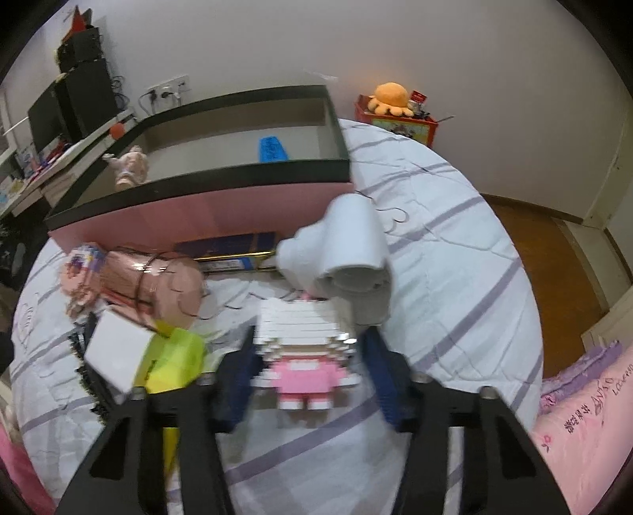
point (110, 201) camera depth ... 4.7 inches
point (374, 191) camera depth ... 7.5 inches
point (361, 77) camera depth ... 31.9 inches
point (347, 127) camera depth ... 11.1 inches
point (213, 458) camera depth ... 1.8 inches
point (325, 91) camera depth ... 10.0 inches
